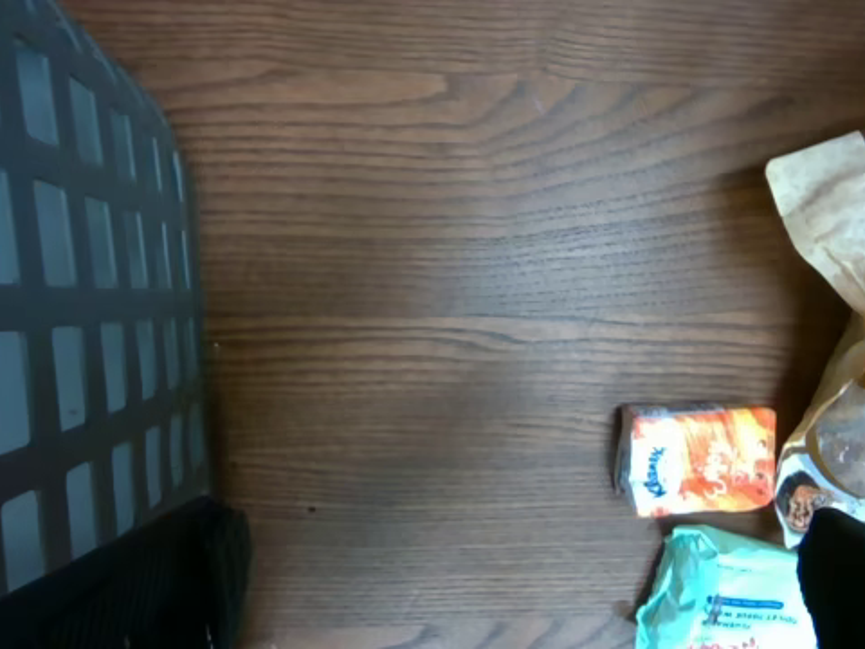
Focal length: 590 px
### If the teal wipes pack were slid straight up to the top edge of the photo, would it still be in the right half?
Yes

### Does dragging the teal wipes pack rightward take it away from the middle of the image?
Yes

